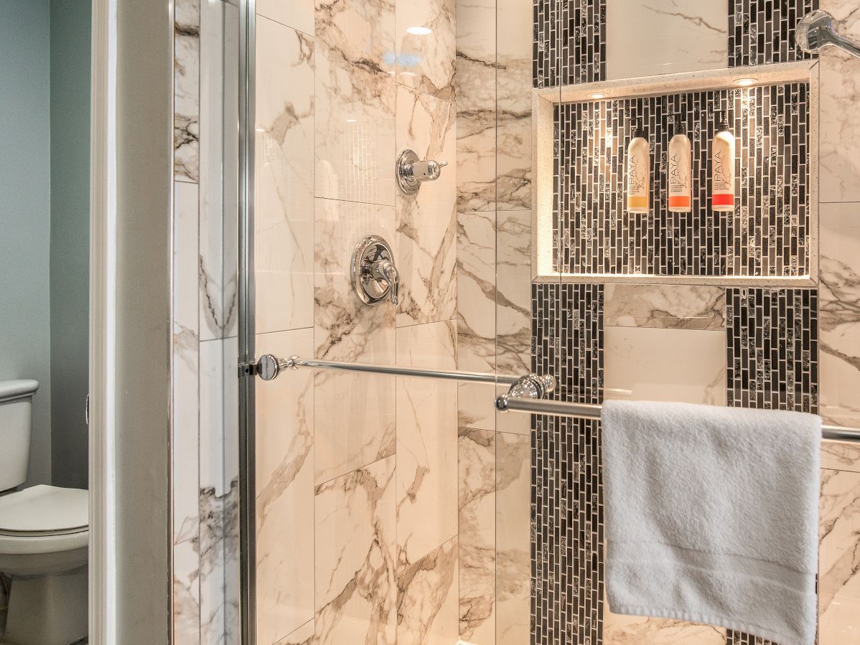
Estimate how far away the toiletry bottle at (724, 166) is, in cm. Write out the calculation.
Edge pixels: (723, 130), (723, 211)
Real span ≈ 12.1 cm
Span in pixels = 211 − 130 = 81 px
Focal length ≈ 700 px
Distance = focal length × real span ÷ span in pixels = 700 × 12.1 ÷ 81 = 104.6 cm
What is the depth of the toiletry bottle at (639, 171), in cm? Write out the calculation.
Edge pixels: (638, 137), (638, 213)
Real span ≈ 11.8 cm
Span in pixels = 213 − 137 = 76 px
Distance = focal length × real span ÷ span in pixels = 700 × 11.8 ÷ 76 = 108.7 cm
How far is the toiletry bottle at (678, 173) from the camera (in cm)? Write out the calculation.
Edge pixels: (680, 134), (679, 212)
Real span ≈ 12.0 cm
Span in pixels = √((680 − 679)² + (212 − 134)²) = 78 px
Distance = focal length × real span ÷ span in pixels = 700 × 12.0 ÷ 78 = 107.7 cm
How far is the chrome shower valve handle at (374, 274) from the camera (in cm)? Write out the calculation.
Edge pixels: (373, 235), (373, 303)
Real span ≈ 13.6 cm
Span in pixels = 303 − 235 = 68 px
Distance = focal length × real span ÷ span in pixels = 700 × 13.6 ÷ 68 = 140.0 cm
